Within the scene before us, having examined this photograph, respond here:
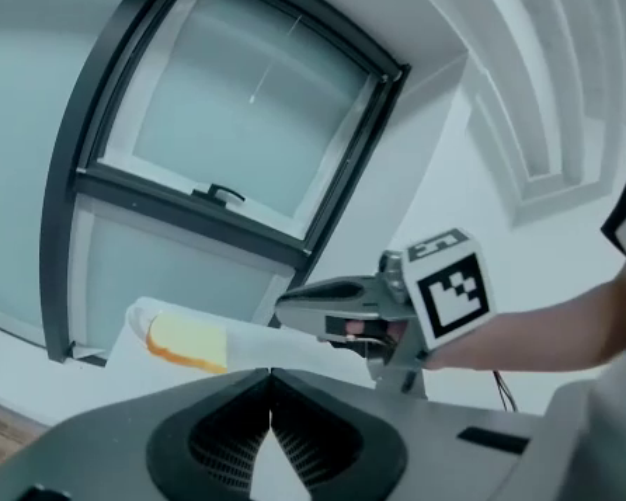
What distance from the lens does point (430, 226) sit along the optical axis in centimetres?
62.2

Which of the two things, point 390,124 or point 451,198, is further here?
point 390,124

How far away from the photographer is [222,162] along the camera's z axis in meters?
0.623

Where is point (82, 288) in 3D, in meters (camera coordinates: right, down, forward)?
(-0.866, 0.138, 0.504)

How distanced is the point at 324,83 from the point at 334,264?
25.44 inches

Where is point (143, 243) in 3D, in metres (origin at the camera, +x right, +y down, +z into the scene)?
(-0.579, -0.032, 0.587)

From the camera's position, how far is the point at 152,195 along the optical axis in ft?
1.643

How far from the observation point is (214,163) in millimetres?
612

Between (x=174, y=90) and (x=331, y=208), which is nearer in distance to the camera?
(x=174, y=90)

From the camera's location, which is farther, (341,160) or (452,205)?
(341,160)

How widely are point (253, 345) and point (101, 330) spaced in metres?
0.801

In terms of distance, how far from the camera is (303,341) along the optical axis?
532 millimetres

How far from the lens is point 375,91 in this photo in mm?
737

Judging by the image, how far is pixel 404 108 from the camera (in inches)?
26.75

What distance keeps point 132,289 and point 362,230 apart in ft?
2.837

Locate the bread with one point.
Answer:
(187, 340)

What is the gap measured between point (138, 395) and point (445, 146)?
0.867m

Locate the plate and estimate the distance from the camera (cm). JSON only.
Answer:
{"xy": [139, 316], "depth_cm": 28.3}

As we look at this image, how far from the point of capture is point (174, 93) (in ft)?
1.569
